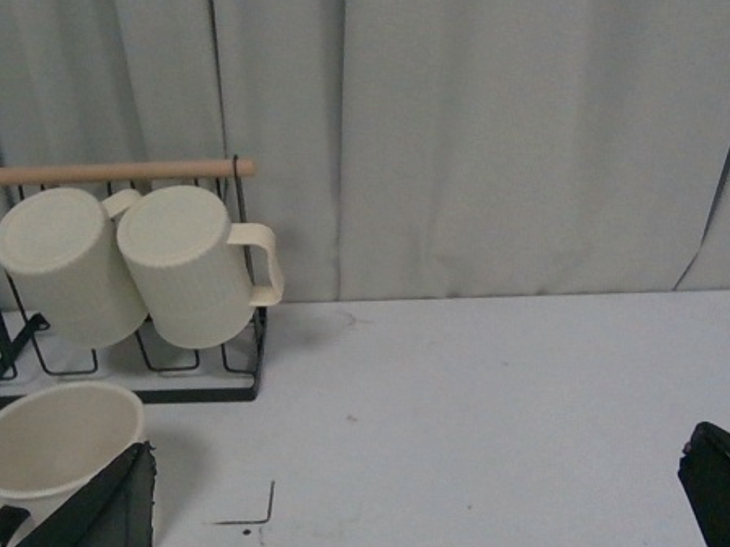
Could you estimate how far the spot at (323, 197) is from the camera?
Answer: The spot at (323, 197) sits about 56.1 centimeters away.
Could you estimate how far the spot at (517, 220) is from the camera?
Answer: The spot at (517, 220) sits about 58.3 centimeters away.
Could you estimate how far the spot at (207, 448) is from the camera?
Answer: The spot at (207, 448) sits about 45.8 centimeters away.
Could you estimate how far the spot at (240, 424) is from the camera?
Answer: The spot at (240, 424) sits about 48.1 centimeters away.
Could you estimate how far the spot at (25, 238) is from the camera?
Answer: The spot at (25, 238) sits about 41.1 centimeters away.
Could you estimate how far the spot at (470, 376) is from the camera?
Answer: The spot at (470, 376) sits about 52.9 centimeters away.
